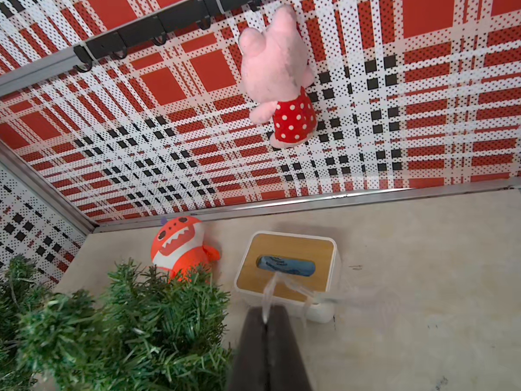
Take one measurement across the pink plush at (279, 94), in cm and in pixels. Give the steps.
Real size ≈ 17.4 cm
Opposite edges: (265, 31), (291, 146)
Size in pixels = √((291 - 265)² + (146 - 31)²) = 118 px
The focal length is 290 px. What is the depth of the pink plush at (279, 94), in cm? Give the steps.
Depth = focal length × real size / size in pixels = 290 × 17.4 / 118 = 42.8 cm
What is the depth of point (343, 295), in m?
0.53
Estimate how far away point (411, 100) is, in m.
0.54
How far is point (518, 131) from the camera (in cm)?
53.1
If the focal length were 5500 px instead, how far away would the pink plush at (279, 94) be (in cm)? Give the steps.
Depth = focal length × real size / size in pixels = 5500 × 17.4 / 118 = 811.0 cm
